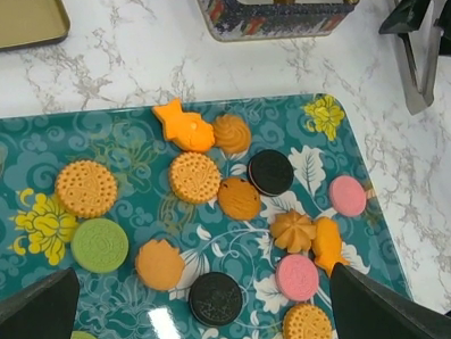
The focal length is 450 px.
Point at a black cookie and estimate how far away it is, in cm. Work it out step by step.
Pixel: (215, 299)
Edge pixels: (195, 280), (234, 319)
Size in the image = √((234 − 195)² + (319 − 280)²) = 55 px
Real size ≈ 4.5 cm
Distance from the camera = focal length × real size ÷ size in the image = 450 × 4.5 ÷ 55 = 36.8 cm
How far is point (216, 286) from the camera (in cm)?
37.2
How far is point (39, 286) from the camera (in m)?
0.123
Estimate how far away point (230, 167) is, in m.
0.425
